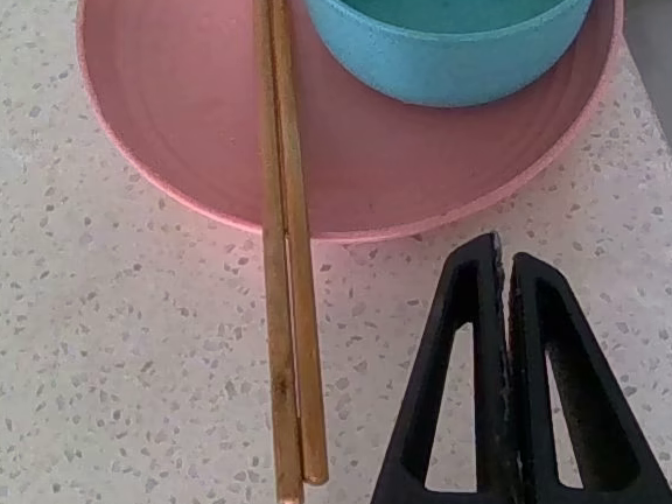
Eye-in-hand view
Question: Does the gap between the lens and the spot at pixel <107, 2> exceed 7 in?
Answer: Yes.

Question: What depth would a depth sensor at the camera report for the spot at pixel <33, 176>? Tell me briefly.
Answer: 12.3 in, roughly.

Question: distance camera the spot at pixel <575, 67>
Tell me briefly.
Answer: Maybe 10.6 in.

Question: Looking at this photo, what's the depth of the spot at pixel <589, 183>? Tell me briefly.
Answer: 10.9 in.

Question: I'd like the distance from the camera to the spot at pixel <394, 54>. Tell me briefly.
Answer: Around 9.9 in.

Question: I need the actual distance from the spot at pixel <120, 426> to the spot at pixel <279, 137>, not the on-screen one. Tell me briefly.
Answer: Around 4.5 in, point to point.

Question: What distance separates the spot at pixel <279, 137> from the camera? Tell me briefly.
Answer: Maybe 10.4 in.

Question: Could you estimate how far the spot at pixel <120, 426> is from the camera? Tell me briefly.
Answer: That's 10.6 in.

